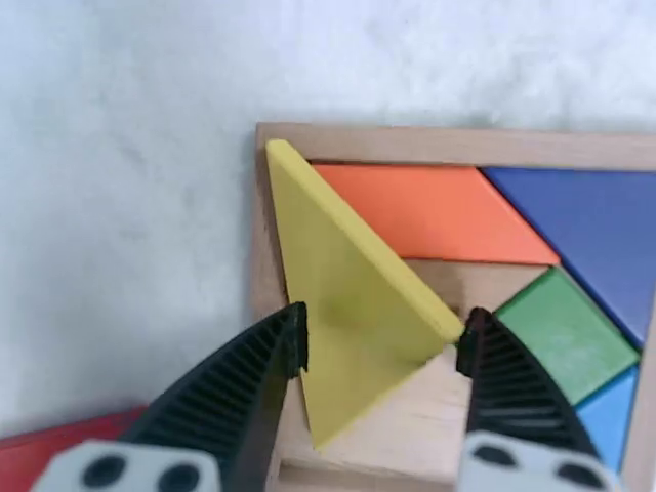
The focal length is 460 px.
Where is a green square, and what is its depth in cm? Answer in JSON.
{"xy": [577, 343], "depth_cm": 14.9}
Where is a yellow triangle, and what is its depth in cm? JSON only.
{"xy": [379, 323], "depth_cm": 14.2}
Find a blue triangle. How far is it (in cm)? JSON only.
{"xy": [596, 215], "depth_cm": 13.9}
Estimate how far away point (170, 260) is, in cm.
16.0
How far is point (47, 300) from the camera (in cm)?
17.1
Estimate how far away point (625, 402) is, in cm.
15.1
